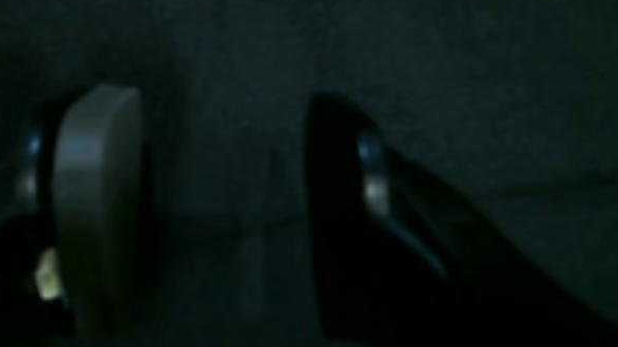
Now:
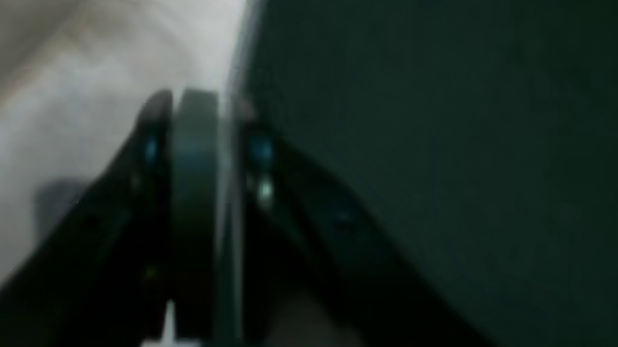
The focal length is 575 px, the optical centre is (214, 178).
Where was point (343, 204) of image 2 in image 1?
on the gripper
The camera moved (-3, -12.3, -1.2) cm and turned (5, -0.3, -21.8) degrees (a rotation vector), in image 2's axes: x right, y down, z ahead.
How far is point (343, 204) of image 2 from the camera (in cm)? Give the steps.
Match in image 1: it moves with the camera, so can't triangulate
Depth ≈ 8.3 cm
